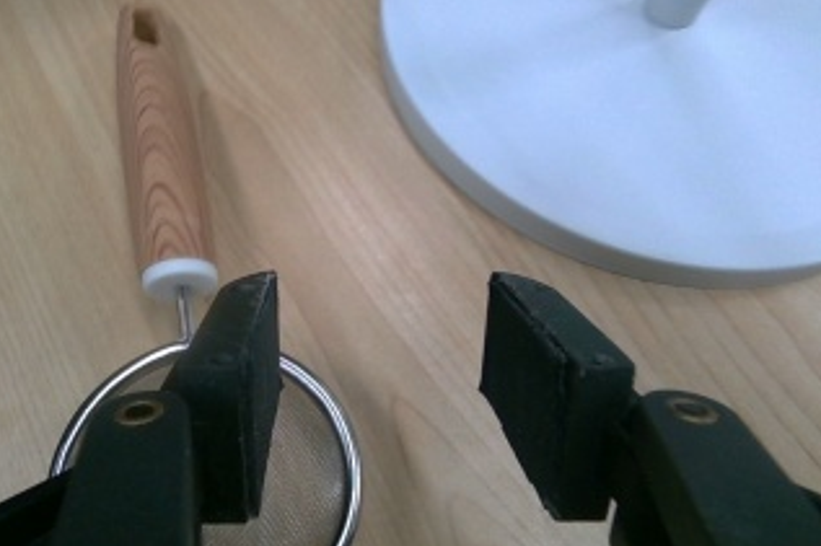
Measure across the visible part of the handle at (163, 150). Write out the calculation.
Real size ≈ 2.2 cm
Opposite edges: (122, 156), (197, 146)
Size in pixels = sqrt((197 - 122)^2 + (156 - 146)^2) = 76 px
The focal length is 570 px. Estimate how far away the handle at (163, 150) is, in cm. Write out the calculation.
Distance = focal length * real size / size in pixels = 570 * 2.2 / 76 = 16.5 cm
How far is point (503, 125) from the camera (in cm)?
18.4
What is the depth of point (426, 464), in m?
0.15
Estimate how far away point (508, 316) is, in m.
0.09
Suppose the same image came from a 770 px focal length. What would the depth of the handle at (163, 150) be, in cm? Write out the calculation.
Distance = focal length * real size / size in pixels = 770 * 2.2 / 76 = 22.3 cm
